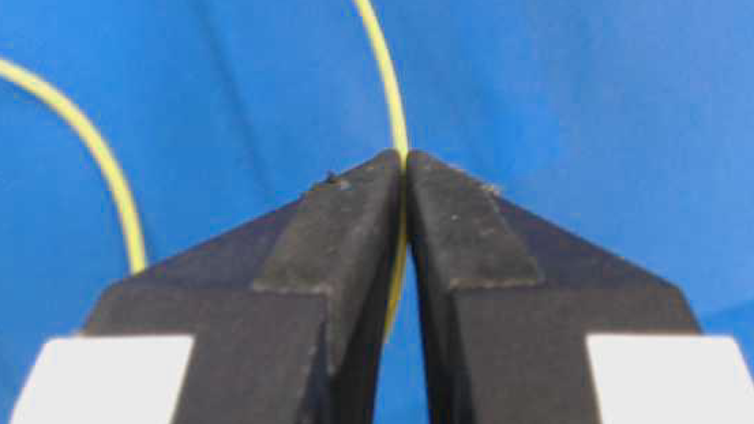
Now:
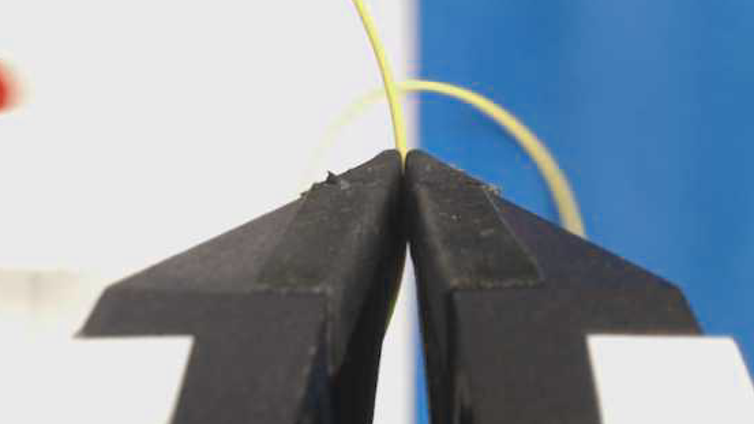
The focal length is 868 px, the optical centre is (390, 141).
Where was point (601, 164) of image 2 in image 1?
[36, 65]
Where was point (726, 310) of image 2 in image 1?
[243, 174]
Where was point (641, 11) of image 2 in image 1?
out of view
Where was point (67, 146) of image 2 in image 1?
out of view
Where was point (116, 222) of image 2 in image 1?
out of view
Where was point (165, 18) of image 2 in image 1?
out of view
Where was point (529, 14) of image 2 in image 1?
out of view
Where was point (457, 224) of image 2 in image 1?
on the gripper
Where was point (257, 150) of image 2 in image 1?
out of view
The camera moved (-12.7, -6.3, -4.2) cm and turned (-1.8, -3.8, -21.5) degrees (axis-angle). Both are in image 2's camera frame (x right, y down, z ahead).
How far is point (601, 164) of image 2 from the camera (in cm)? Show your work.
Match in image 1: (36, 65)
Lens distortion: small
With the camera's turn undone = (36, 65) rotated by (1.8, 3.8, 21.5) degrees = (155, -72)
Disparity in x = 155 - 601 = -446 px
Pixels from centre = 155 - 390 = -235 px
Depth = (focal length * move right - pixels from centre * move ahead) / disparity = (868 * (-12.7) - (-235) * (-4.2)) / (-446) = (-11023.6 - 987) / (-446) = -12010.6 / (-446) = 26.9 cm
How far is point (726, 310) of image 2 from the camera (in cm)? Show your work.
Match in image 1: (243, 174)
Lens distortion: small
With the camera's turn undone = (243, 174) rotated by (1.8, 3.8, 21.5) degrees = (303, 102)
Disparity in x = 303 - 726 = -423 px
Pixels from centre = 303 - 390 = -87 px
Depth = (focal length * move right - pixels from centre * move ahead) / disparity = (868 * (-12.7) - (-87) * (-4.2)) / (-423) = (-11023.6 - 365.4) / (-423) = -11389 / (-423) = 26.9 cm
